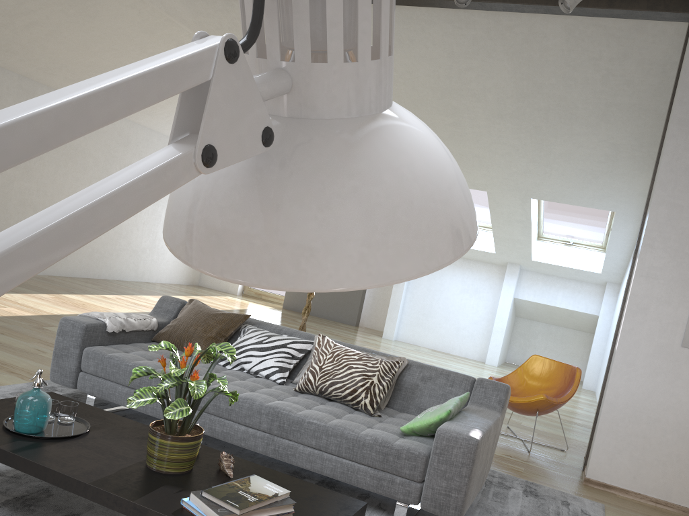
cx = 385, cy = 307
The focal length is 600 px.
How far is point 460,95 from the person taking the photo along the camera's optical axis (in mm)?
6322

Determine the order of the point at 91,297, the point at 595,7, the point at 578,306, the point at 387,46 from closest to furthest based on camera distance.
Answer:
1. the point at 387,46
2. the point at 595,7
3. the point at 91,297
4. the point at 578,306

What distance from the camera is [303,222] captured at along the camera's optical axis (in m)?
0.24

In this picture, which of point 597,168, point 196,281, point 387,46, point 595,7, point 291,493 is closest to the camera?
point 387,46

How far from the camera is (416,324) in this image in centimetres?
1046

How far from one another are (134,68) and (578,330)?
10.8 m

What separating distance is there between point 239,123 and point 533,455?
190 inches

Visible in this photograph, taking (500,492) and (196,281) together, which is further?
(196,281)

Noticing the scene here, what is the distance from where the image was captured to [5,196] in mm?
8425

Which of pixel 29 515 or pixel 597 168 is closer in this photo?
pixel 29 515

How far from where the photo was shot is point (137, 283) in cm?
1091

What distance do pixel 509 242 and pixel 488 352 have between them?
1.91 metres

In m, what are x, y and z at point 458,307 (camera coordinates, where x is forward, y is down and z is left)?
(10.21, 0.00, -1.24)

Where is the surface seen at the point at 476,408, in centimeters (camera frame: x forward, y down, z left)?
(334, 57, -51)

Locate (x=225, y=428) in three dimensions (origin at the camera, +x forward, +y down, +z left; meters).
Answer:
(3.11, 0.63, 0.83)

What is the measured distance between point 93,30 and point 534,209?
20.2 feet

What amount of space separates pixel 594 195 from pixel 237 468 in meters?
6.17

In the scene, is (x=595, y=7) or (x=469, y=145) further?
(x=469, y=145)

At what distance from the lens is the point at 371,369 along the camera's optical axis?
10.9 feet

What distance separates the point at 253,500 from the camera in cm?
186

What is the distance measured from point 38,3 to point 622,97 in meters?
6.45

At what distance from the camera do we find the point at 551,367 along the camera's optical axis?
211 inches

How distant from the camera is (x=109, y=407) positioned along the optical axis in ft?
12.1
